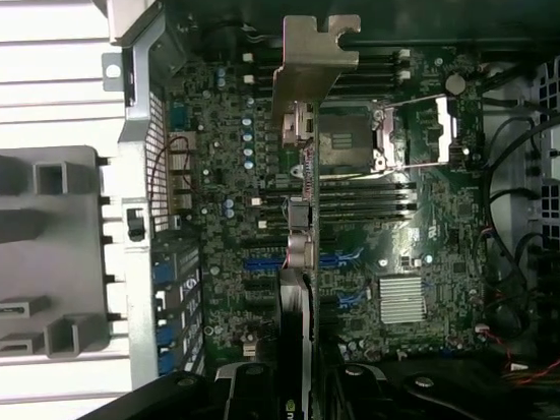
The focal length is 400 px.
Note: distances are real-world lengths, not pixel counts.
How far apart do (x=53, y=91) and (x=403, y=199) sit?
1.206 feet

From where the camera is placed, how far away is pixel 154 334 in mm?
240

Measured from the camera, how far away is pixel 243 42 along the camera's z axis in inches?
14.50

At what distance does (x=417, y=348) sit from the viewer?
1.304 ft

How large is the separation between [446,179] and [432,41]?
135 mm

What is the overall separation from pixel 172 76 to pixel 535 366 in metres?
0.408

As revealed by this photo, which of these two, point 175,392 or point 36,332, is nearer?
point 175,392

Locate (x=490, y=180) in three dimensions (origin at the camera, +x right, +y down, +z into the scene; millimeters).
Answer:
(206, -29, 390)

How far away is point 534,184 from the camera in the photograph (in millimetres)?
415

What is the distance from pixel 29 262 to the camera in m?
0.398

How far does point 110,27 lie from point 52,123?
205mm

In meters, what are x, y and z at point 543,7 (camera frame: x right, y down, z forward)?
(0.216, -0.166, 0.329)

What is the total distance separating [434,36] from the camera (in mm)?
378

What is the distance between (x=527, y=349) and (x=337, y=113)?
0.981ft

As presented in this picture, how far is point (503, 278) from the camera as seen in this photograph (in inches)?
15.96

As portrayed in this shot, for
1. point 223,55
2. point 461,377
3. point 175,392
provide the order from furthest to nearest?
point 223,55 → point 461,377 → point 175,392

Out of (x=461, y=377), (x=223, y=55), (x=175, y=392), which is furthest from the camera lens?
(x=223, y=55)

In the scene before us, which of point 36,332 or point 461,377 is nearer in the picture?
point 461,377

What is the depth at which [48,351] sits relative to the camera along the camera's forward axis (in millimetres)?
358

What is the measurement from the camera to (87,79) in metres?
0.403

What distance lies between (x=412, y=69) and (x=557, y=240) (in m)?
0.220

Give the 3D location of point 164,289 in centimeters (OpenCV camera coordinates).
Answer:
(-8.1, 5.6, 27.8)
